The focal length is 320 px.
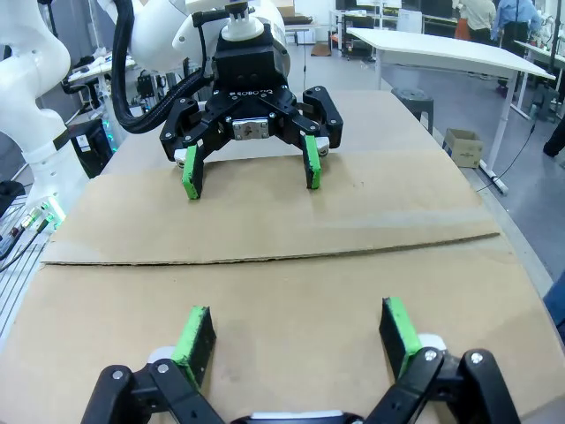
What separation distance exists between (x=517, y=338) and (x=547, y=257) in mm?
1674

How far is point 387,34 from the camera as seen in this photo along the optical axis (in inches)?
57.05

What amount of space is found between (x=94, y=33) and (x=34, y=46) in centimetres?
460.2

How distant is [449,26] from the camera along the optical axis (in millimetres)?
4000

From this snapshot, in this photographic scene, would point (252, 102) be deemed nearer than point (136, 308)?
No

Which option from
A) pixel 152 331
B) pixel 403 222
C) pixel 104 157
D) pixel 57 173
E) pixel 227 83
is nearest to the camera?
pixel 152 331

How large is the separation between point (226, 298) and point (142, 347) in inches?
1.92

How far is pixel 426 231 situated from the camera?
0.20 m

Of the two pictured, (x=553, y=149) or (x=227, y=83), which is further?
(x=553, y=149)

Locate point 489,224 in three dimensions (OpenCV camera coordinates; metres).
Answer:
(0.152, 0.004, 0.201)

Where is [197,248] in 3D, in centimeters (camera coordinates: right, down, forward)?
(-5.2, 1.7, 18.7)

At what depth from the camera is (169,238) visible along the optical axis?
18.7 cm

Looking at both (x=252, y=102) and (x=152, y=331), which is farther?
(x=252, y=102)

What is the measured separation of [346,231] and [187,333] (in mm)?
120

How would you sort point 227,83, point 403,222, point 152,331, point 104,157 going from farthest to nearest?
point 104,157 → point 227,83 → point 403,222 → point 152,331

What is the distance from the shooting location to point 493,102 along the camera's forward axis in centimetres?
279.1

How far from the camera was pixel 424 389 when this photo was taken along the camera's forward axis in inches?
3.14

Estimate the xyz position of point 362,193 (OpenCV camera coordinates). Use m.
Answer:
(0.059, -0.019, 0.233)

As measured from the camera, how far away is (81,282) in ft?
0.53

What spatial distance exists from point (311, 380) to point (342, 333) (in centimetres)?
2.6

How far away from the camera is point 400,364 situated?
0.347 feet

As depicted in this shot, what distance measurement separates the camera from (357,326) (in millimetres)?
138

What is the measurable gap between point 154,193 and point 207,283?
13.1cm
